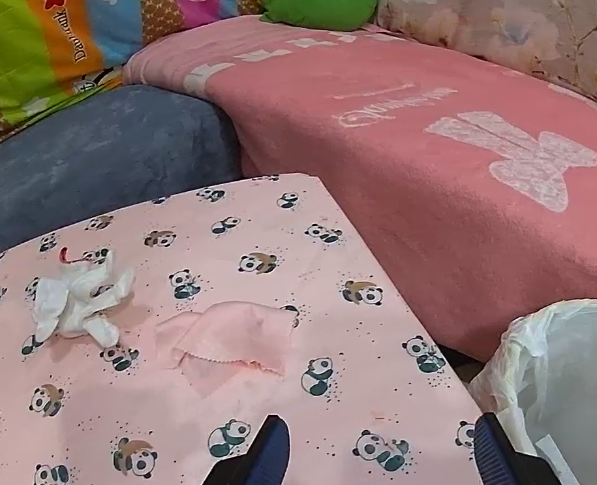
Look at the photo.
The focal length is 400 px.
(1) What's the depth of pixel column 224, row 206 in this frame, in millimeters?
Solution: About 446 millimeters
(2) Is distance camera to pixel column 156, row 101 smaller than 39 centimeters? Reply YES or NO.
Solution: NO
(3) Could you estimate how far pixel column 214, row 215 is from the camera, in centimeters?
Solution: About 43.1 centimeters
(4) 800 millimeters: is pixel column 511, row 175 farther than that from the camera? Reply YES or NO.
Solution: NO
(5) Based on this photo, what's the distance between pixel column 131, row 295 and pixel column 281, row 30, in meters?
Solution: About 0.891 meters
